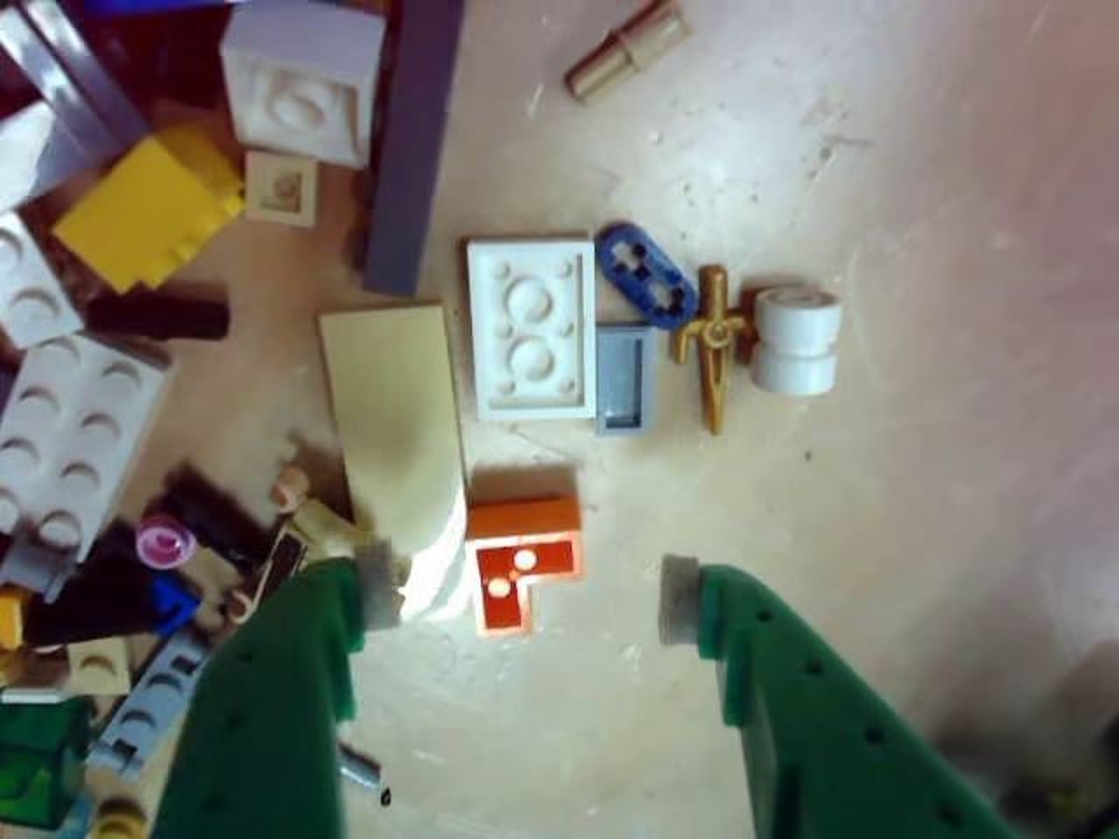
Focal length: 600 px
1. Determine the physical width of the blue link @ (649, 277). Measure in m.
around 0.014 m
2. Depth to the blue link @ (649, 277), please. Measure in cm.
around 15.2 cm
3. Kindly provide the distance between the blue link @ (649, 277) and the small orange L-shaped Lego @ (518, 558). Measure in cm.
around 8.2 cm
